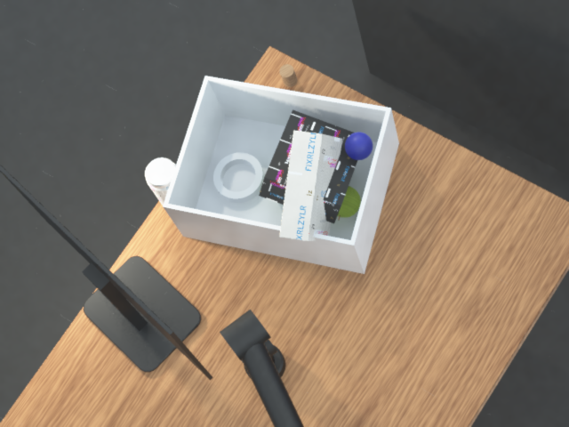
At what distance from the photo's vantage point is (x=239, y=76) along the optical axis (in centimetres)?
366.9

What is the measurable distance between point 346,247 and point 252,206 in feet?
1.002

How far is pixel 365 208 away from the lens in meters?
2.599

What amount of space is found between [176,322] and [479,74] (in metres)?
0.997

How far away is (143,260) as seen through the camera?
2.798 metres

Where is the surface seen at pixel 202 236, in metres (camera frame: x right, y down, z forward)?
(-0.173, 0.048, 2.773)

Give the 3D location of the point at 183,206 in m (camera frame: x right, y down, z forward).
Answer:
(-0.202, -0.013, 2.650)

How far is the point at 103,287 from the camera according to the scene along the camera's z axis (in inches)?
98.29

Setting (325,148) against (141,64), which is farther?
(141,64)

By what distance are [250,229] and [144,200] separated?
986 millimetres

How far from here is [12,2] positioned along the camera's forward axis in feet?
12.777

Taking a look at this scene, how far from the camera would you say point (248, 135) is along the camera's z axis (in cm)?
287.2

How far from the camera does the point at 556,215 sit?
2686mm

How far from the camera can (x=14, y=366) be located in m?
3.464

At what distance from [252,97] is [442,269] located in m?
0.535

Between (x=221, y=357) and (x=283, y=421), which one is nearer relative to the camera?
(x=283, y=421)
